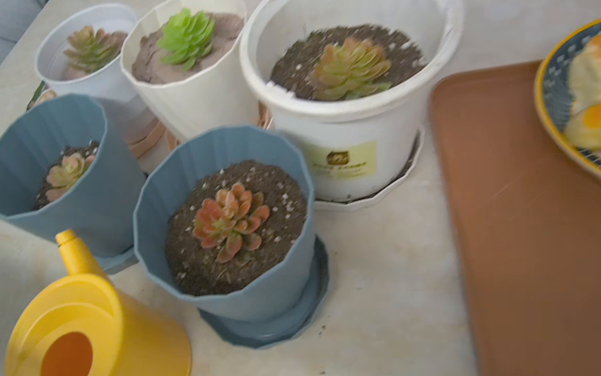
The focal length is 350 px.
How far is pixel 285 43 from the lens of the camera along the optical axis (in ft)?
1.127

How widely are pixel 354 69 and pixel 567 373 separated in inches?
10.35

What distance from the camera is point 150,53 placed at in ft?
1.154

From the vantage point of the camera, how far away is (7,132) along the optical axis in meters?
0.321

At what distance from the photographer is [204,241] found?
0.255 m

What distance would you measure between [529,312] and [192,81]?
1.079 ft

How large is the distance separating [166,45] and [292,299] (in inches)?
10.11

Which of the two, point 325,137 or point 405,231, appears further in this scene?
point 405,231

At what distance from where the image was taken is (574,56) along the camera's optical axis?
37.6 centimetres

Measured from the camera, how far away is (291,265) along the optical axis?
23.0 centimetres

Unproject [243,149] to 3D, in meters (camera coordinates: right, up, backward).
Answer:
(-0.049, 0.028, -0.291)

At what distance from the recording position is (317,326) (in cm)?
31.2

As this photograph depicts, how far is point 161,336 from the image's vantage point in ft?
0.868

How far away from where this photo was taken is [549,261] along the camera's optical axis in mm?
312

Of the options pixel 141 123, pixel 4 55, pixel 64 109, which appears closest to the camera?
pixel 64 109

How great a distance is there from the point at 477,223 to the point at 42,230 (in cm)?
39.1

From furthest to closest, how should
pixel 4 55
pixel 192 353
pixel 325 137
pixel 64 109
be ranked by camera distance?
pixel 4 55
pixel 64 109
pixel 192 353
pixel 325 137

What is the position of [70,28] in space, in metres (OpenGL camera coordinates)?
(-0.284, 0.181, -0.414)

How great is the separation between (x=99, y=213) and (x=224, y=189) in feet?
0.440

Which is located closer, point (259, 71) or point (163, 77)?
point (259, 71)

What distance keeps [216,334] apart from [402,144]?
9.23 inches

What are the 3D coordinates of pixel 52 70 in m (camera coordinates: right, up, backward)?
(-0.283, 0.125, -0.377)

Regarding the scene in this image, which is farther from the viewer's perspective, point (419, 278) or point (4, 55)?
point (4, 55)
